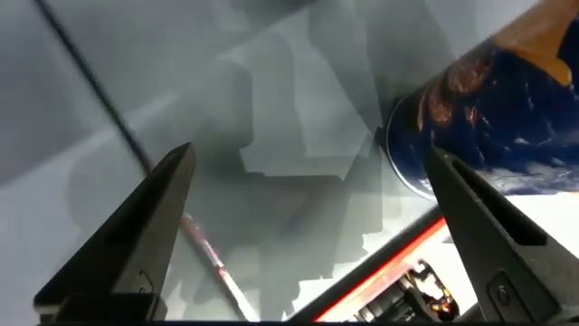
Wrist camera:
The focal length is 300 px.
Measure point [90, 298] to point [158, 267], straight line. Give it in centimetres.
They're about 2.9 cm apart.
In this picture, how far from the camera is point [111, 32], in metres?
0.164 m.
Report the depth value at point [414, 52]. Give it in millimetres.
About 177 mm from the camera.
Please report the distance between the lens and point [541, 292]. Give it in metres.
0.068 m or so.
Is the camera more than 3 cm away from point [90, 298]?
Yep.
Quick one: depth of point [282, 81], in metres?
0.168 m, roughly.
